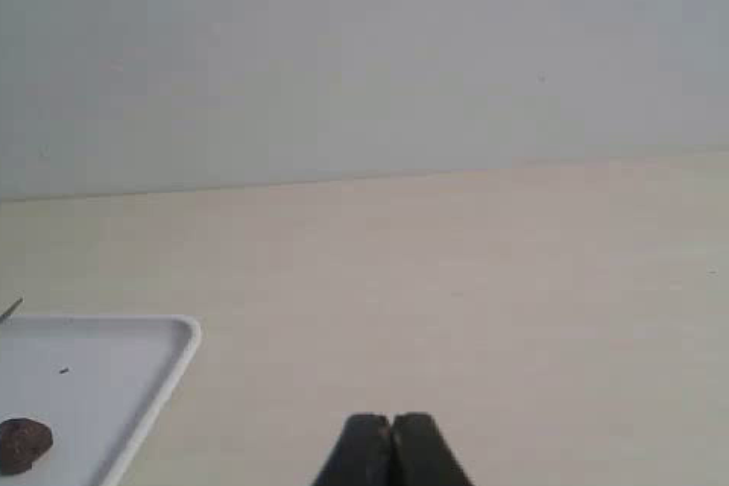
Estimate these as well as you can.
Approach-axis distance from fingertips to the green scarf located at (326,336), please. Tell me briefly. This image doesn't seem to have a green scarf in it.
